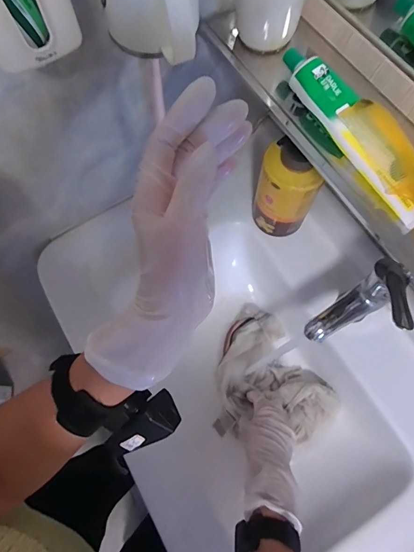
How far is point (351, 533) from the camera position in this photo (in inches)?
20.22

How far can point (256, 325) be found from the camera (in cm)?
69.9

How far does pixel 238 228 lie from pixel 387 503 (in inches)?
17.91

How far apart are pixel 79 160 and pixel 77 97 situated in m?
0.099

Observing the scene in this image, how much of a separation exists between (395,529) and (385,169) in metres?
0.468

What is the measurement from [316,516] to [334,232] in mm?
420

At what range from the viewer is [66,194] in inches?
22.12

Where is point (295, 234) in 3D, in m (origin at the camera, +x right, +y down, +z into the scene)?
(0.154, -0.074, 0.649)

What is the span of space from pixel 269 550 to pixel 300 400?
26.7 centimetres

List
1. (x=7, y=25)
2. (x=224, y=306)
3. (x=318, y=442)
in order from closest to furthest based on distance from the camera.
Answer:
(x=7, y=25)
(x=318, y=442)
(x=224, y=306)

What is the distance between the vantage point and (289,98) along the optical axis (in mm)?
390

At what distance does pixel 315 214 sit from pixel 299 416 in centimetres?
33.7

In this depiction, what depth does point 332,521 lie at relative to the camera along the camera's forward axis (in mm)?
535

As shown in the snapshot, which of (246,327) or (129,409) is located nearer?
(129,409)

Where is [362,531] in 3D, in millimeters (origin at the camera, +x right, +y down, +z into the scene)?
(204, 334, 511)

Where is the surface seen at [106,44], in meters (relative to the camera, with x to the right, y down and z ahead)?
(-0.109, -0.252, 0.391)

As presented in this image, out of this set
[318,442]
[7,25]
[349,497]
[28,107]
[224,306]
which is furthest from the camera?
[224,306]

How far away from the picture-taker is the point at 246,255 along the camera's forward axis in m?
0.681

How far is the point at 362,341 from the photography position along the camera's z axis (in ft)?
1.961

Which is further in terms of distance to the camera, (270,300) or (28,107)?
(270,300)

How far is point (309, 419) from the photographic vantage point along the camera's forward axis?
62.9cm

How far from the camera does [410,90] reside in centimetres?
35.4

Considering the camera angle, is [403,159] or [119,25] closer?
[119,25]
